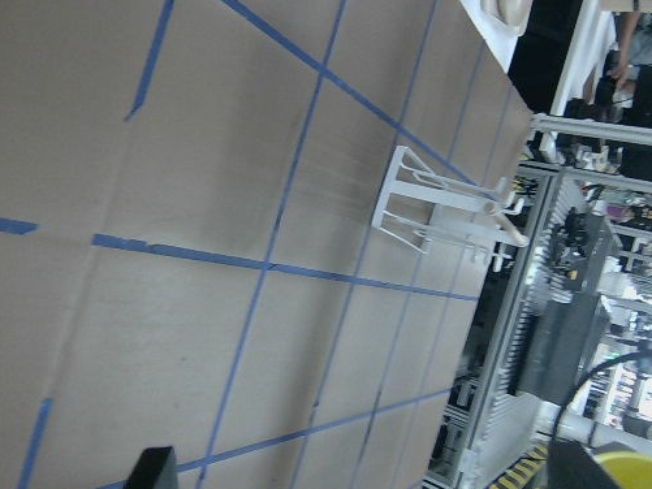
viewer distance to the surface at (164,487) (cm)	13.3
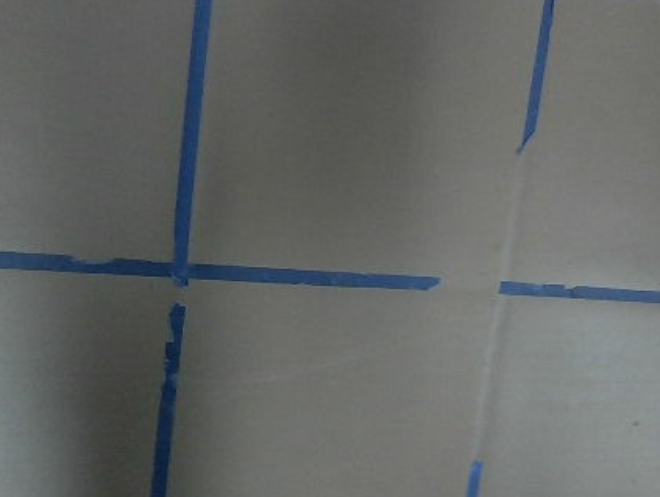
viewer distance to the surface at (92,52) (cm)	42.5
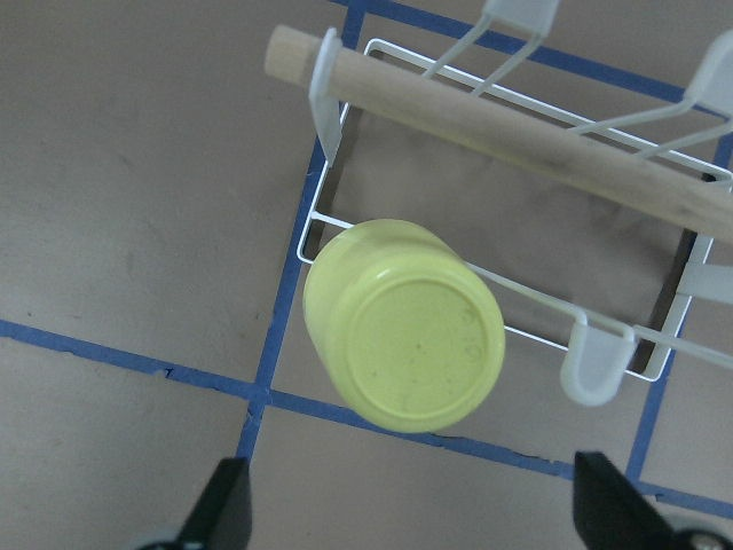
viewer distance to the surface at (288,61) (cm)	14.0
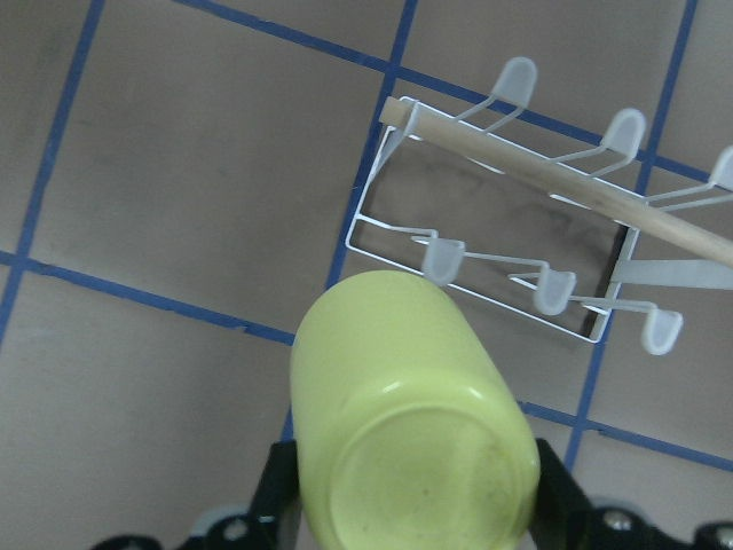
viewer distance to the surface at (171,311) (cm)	42.6
